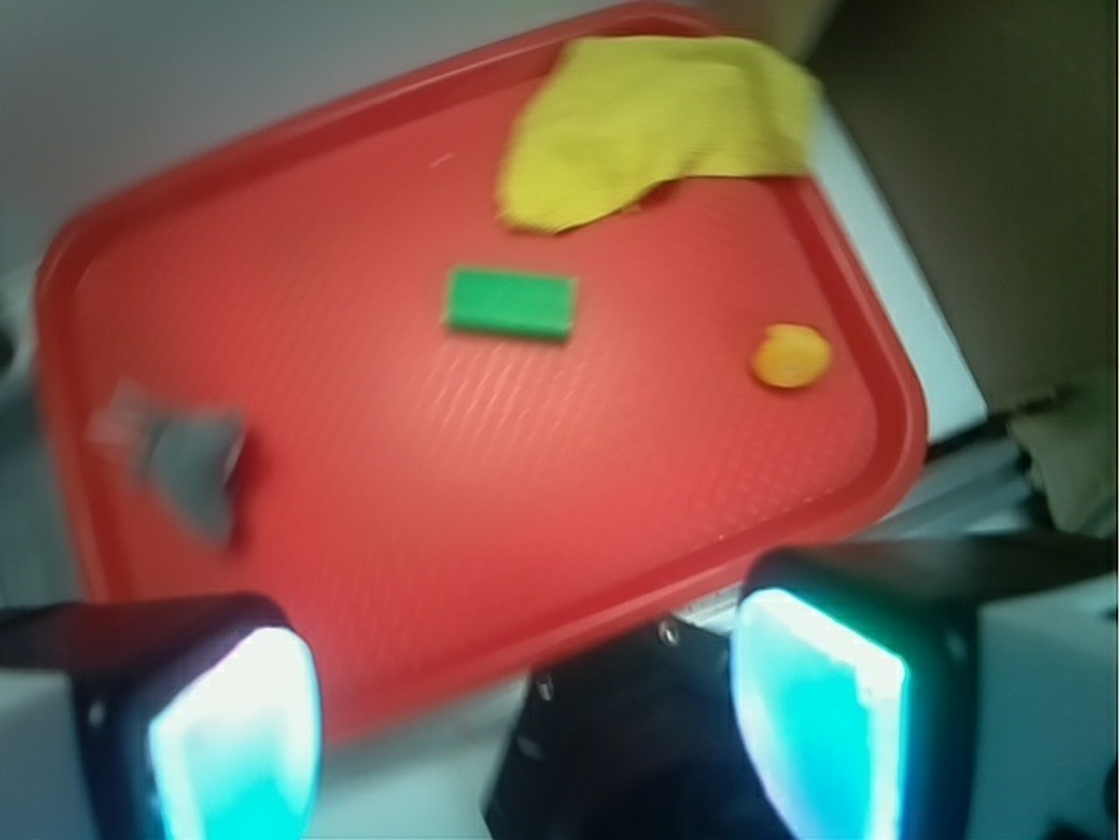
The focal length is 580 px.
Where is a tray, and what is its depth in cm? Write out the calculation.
Pixel: (468, 506)
Opposite edges: (75, 536), (830, 216)
Size in the image = sqrt((830 - 75)**2 + (536 - 216)**2) = 820 px
Real size ~ 41.9 cm
Depth = focal length * real size / size in the image = 580 * 41.9 / 820 = 29.6 cm
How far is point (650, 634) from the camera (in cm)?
26.0
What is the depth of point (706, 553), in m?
0.27
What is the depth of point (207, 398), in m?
0.30
